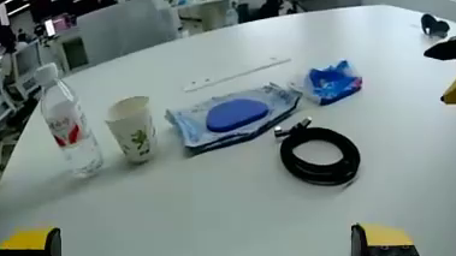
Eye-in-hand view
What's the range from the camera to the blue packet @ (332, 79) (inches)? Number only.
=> 17.7
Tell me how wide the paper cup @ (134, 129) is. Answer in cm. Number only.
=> 5.8
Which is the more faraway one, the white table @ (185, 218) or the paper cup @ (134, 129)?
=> paper cup
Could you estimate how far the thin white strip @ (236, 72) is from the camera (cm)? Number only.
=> 60.5
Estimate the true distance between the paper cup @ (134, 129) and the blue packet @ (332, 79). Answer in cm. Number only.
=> 38.3
